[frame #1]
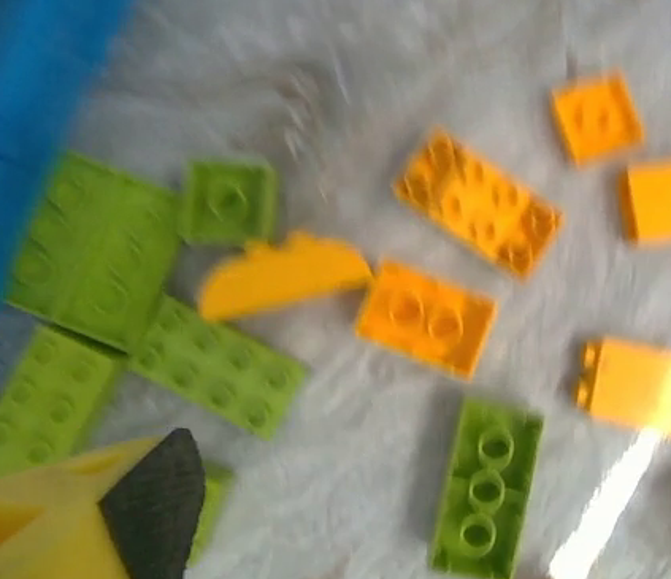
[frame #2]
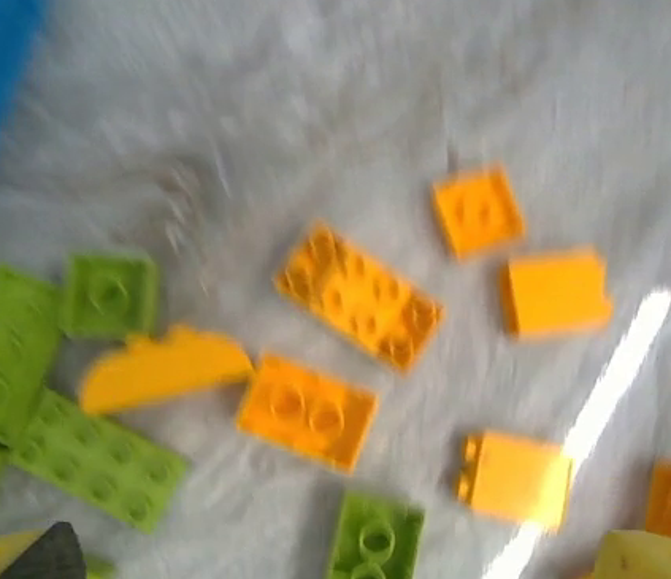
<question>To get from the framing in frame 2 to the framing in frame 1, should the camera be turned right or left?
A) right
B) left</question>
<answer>B) left</answer>
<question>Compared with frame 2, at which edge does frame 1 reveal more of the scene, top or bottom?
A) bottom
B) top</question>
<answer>A) bottom</answer>
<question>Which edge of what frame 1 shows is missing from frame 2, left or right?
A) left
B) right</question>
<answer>A) left</answer>
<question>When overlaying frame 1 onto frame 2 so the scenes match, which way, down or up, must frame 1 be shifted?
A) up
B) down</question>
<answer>B) down</answer>
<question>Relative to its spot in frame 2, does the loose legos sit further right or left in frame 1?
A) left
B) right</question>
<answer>B) right</answer>
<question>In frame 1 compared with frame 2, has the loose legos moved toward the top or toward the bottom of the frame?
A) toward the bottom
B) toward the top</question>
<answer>B) toward the top</answer>
